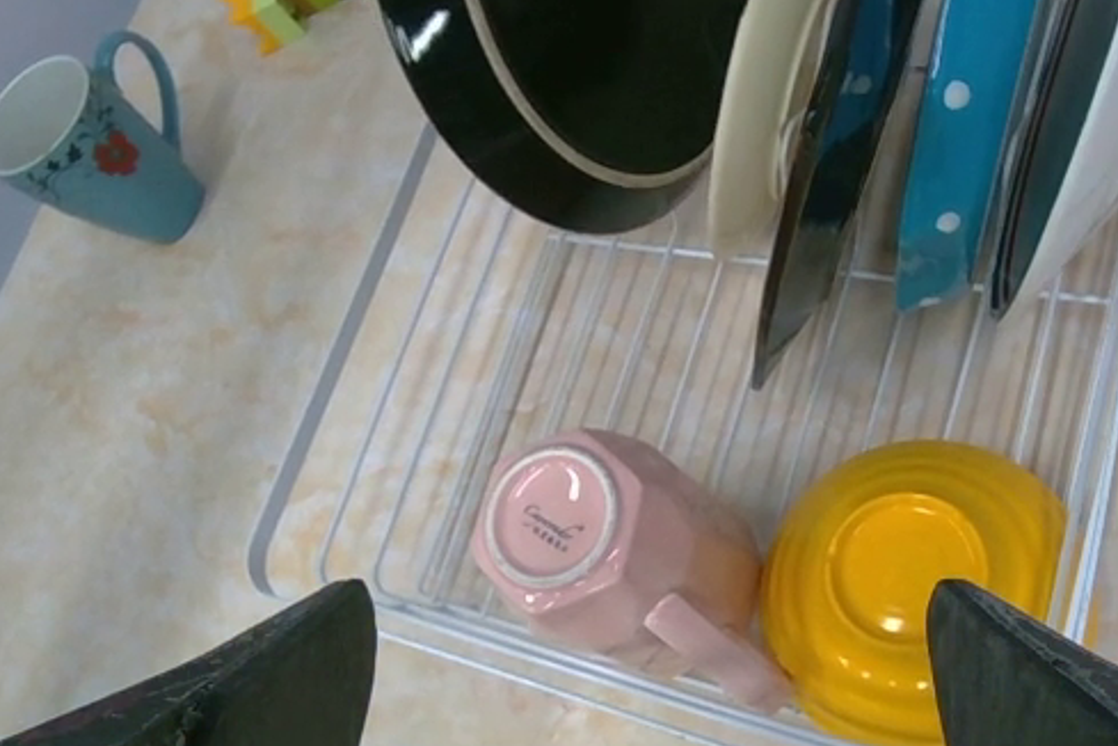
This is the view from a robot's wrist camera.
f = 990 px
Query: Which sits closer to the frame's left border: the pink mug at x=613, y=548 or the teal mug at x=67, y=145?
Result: the teal mug
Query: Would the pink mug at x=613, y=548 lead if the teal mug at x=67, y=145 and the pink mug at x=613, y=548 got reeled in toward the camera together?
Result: yes
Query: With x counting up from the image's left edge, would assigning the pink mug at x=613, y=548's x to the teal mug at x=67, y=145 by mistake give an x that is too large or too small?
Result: too large
